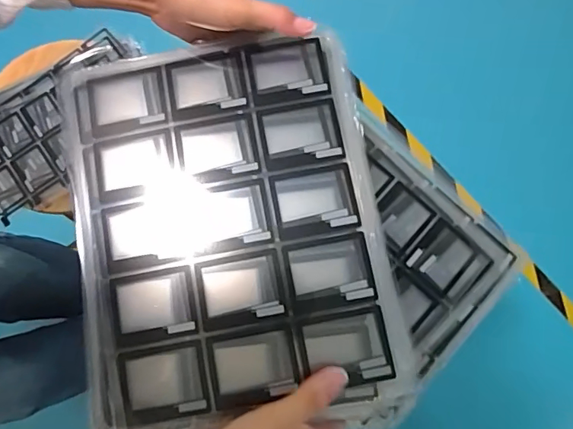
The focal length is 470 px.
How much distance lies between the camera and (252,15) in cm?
32.9

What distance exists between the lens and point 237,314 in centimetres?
34.2

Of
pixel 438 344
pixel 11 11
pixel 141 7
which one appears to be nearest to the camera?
pixel 11 11

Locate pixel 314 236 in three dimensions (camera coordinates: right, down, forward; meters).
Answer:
(0.020, 0.016, 0.348)

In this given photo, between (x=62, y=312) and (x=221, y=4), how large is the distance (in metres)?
0.818

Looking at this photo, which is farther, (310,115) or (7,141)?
(7,141)

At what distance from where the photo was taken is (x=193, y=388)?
0.341 m

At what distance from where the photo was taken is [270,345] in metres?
0.342

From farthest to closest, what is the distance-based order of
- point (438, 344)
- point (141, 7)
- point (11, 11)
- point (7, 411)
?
point (7, 411), point (438, 344), point (141, 7), point (11, 11)

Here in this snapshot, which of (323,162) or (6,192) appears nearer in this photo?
(323,162)

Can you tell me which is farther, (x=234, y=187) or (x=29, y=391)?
(x=29, y=391)

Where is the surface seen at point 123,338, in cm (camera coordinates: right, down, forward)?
(-11.7, 8.9, 34.4)

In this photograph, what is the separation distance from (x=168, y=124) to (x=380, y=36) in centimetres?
191.6

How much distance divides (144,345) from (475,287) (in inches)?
11.92

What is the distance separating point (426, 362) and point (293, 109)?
0.265 m

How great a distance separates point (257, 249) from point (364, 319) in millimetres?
90

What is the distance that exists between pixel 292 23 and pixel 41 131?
0.521m

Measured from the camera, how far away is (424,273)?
1.494 feet

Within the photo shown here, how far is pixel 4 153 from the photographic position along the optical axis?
0.684 meters

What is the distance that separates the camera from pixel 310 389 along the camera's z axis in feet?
1.014

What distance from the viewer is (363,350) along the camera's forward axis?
342 millimetres

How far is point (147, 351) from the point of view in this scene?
1.127 feet

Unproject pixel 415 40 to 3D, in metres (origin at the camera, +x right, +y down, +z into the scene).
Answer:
(0.581, -0.786, 2.109)
